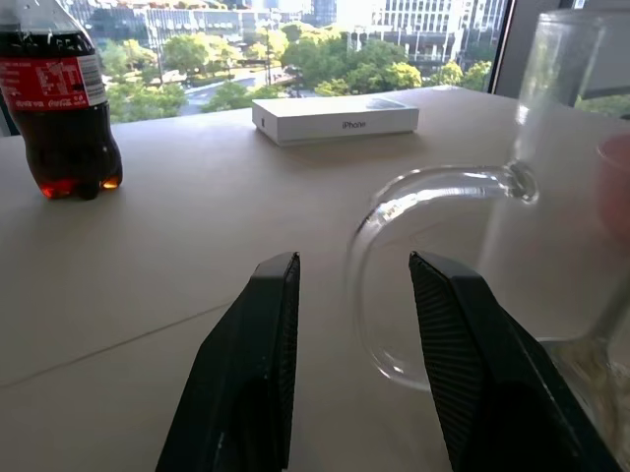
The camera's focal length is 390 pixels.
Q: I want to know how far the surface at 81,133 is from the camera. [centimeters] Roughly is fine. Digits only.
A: 28
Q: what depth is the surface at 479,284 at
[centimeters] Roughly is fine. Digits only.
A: 8
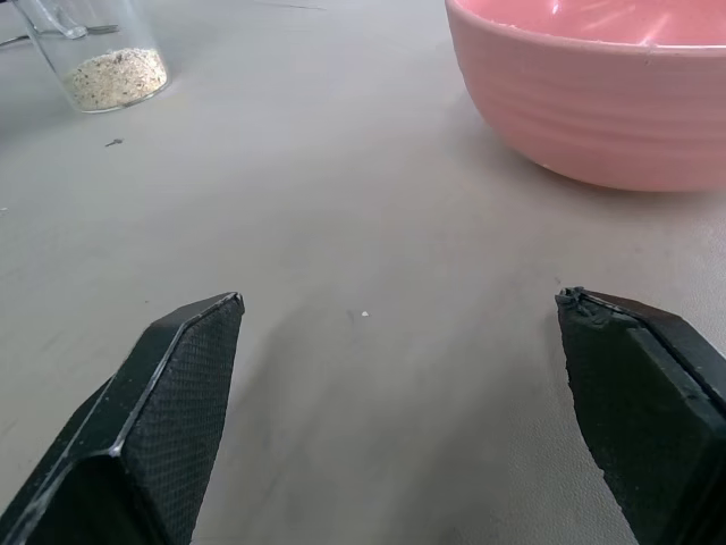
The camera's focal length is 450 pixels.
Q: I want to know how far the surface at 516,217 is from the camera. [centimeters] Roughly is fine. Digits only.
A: 15
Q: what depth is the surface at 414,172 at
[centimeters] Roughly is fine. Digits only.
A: 18
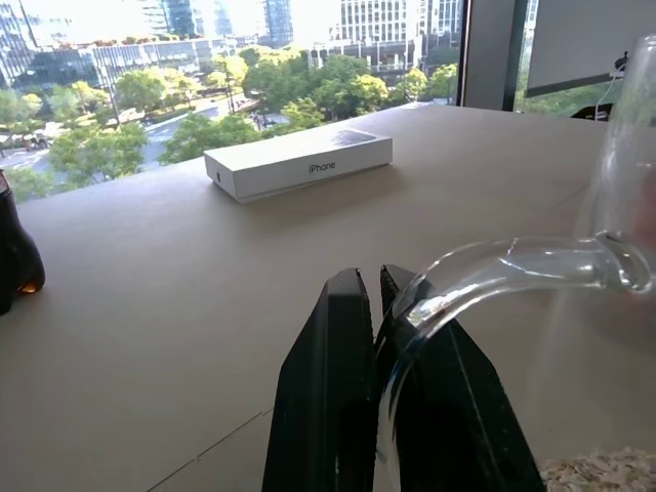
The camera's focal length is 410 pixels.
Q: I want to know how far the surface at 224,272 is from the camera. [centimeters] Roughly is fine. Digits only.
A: 27
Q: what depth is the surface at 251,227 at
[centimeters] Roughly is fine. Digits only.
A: 33
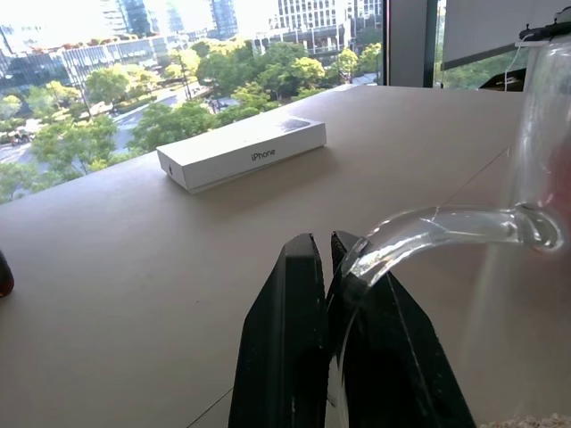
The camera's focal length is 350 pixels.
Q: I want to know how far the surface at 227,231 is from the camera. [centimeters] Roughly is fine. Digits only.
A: 29
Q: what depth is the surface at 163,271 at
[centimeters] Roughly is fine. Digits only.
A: 25
